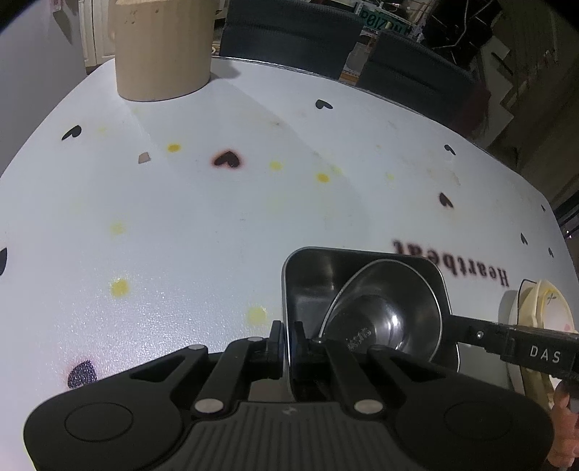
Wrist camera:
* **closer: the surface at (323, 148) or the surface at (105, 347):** The surface at (105, 347).
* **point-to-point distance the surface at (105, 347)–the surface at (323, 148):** 30.4 centimeters.
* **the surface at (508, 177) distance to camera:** 46.8 centimeters.
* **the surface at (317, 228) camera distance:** 24.7 centimeters.
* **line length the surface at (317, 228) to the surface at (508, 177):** 58.1 centimeters.
